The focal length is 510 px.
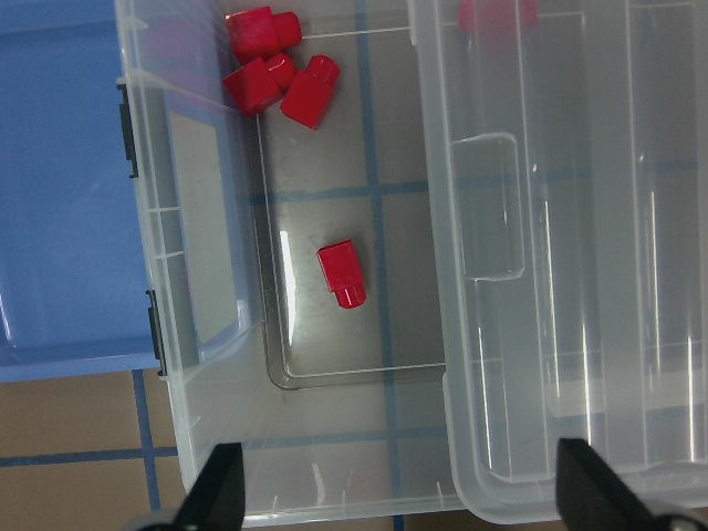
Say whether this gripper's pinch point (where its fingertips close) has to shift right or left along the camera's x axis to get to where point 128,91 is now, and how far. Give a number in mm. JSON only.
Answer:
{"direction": "left", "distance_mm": 140}

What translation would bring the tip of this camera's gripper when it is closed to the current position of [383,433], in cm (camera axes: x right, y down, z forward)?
(1.3, 10.1, 33.0)

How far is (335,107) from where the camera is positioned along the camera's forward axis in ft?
1.48

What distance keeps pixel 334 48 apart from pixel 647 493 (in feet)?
1.36

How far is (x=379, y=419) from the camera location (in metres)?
0.49

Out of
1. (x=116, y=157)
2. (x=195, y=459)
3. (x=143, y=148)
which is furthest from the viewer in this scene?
(x=116, y=157)

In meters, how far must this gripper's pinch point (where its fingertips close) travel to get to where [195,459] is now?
0.20

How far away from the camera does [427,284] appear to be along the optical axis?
47.5 centimetres

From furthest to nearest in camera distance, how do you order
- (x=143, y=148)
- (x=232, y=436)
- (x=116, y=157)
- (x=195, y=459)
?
(x=116, y=157)
(x=232, y=436)
(x=195, y=459)
(x=143, y=148)

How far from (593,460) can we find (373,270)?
34.9 cm

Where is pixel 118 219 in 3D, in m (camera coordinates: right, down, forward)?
(-0.215, -0.043, 0.463)

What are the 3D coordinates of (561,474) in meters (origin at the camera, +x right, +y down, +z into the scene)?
(0.056, 0.057, 0.141)

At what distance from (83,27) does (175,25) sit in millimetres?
165

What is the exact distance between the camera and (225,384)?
0.38 m

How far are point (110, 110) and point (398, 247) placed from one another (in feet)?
0.93

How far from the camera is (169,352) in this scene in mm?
309

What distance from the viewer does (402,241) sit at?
46.9 cm

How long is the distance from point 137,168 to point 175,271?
64 mm

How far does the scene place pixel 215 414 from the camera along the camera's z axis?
35.9 centimetres

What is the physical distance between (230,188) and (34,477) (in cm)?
35.5

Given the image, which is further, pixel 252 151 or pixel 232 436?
pixel 252 151

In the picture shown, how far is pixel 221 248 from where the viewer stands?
1.271ft

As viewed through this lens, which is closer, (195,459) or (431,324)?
(195,459)

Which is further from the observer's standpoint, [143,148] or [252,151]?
[252,151]

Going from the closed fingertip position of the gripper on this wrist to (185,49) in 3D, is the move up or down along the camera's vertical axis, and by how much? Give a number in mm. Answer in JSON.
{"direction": "up", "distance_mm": 206}

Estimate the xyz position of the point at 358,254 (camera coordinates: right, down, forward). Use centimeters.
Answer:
(0.2, -1.2, 47.1)

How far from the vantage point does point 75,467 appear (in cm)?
49.9
